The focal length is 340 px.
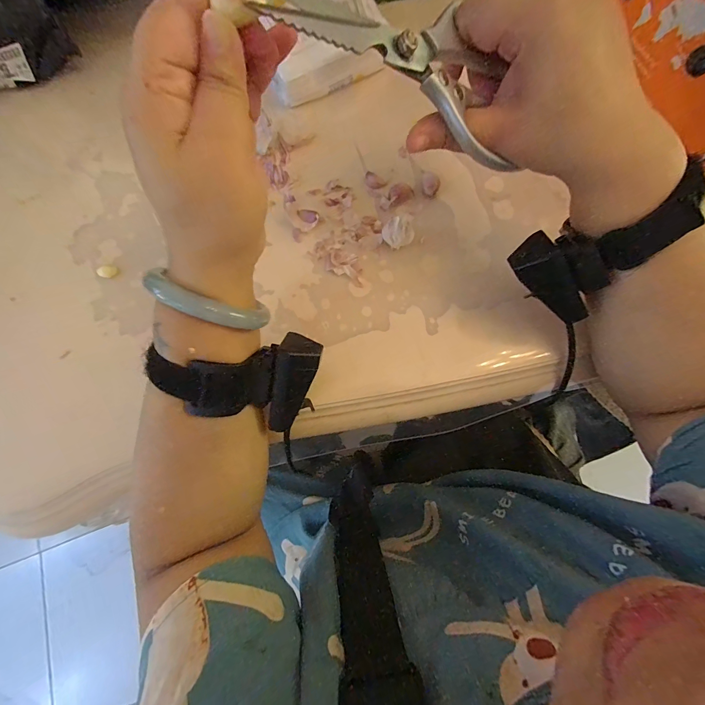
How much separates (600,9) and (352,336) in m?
0.237

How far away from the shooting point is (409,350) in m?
0.301

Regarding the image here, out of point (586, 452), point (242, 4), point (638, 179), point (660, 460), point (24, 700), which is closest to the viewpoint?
point (242, 4)

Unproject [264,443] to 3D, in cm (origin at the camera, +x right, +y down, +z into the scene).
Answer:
(-6.8, 7.1, 26.4)

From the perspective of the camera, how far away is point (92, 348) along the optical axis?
11.90 inches

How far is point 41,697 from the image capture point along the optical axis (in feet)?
3.162

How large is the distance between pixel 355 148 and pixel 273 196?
0.324 ft

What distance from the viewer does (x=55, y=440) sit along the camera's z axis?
11.86 inches

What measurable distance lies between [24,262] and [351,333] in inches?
12.47

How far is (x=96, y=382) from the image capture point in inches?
11.89

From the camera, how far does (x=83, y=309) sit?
0.308 metres

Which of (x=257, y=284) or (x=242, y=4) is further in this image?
(x=257, y=284)

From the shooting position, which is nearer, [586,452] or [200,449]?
[200,449]

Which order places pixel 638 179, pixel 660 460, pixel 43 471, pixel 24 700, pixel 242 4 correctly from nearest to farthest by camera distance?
1. pixel 242 4
2. pixel 638 179
3. pixel 660 460
4. pixel 43 471
5. pixel 24 700

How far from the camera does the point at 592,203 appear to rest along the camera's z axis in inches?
8.42

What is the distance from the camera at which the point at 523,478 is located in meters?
0.343

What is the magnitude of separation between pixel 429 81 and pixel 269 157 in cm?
19.9

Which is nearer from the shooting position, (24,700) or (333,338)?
(333,338)

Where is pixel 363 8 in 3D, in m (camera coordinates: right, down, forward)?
(0.011, -0.330, 0.325)

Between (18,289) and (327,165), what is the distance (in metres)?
0.314

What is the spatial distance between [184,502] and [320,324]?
0.169 meters

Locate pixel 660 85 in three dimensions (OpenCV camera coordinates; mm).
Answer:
(260, -225, 286)

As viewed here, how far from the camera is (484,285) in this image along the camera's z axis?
30.8 cm
